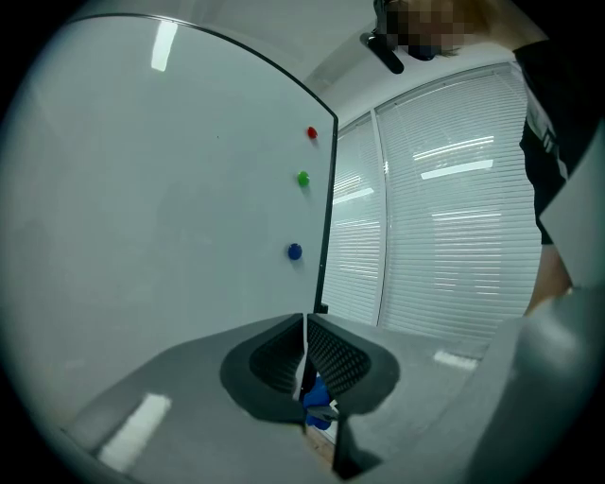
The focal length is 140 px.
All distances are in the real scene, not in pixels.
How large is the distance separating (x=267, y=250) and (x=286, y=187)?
4.66 inches

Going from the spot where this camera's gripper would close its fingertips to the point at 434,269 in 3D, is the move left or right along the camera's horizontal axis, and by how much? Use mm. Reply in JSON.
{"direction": "right", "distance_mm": 488}

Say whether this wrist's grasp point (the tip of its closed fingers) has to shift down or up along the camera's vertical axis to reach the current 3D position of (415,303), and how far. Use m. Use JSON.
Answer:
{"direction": "down", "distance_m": 0.197}

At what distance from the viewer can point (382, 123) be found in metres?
0.67

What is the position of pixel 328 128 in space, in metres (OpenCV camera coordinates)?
(0.066, -0.306, 0.324)

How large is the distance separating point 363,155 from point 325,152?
2.074 ft

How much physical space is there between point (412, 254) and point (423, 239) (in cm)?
7.7

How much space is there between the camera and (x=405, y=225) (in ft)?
1.79

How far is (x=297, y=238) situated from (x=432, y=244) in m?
0.55

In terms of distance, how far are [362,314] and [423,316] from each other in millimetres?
278

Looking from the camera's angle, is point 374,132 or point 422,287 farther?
point 374,132

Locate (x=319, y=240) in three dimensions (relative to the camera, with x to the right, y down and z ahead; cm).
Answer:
(3.1, -0.1, 29.7)

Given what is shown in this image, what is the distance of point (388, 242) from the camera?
0.59m

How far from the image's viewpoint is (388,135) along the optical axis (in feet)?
2.08

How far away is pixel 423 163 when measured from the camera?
49.1 cm

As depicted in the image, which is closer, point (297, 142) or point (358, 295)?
point (297, 142)

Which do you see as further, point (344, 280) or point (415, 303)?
point (344, 280)

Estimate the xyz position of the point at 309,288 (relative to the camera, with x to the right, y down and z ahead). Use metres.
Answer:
(0.011, 0.097, 0.280)

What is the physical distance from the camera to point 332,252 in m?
0.87

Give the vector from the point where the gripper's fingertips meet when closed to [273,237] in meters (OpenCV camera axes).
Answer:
(-0.058, -0.059, 0.121)

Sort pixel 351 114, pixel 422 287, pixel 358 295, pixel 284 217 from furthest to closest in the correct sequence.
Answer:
pixel 351 114
pixel 358 295
pixel 422 287
pixel 284 217

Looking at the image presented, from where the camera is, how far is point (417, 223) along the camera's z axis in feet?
1.66

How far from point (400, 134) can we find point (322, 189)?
723 mm

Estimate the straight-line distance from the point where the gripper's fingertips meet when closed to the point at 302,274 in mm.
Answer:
160

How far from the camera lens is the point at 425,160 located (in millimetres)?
482

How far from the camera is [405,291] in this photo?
50.0 cm

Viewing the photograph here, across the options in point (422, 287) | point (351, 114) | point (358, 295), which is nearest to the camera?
point (422, 287)
